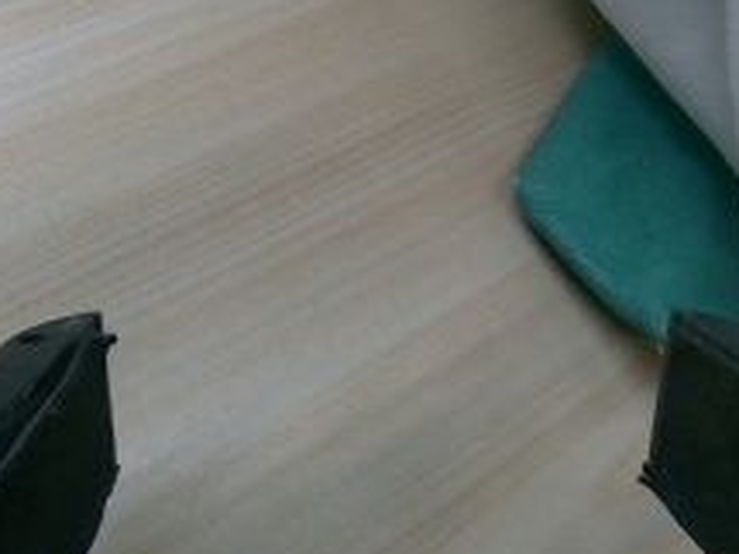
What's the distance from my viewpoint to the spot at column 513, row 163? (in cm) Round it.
17 cm.
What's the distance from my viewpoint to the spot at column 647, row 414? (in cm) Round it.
14 cm.
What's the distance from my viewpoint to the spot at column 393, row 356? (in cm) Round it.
14 cm.
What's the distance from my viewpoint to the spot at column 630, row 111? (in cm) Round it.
17 cm.
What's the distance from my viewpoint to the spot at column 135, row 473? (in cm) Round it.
12 cm.
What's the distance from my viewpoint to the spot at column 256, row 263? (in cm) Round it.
14 cm.
